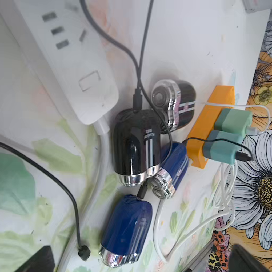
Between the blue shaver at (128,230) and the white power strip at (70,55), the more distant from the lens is the blue shaver.
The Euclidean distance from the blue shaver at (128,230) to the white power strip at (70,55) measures 157 millimeters.
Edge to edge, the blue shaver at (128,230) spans 48 millimeters.
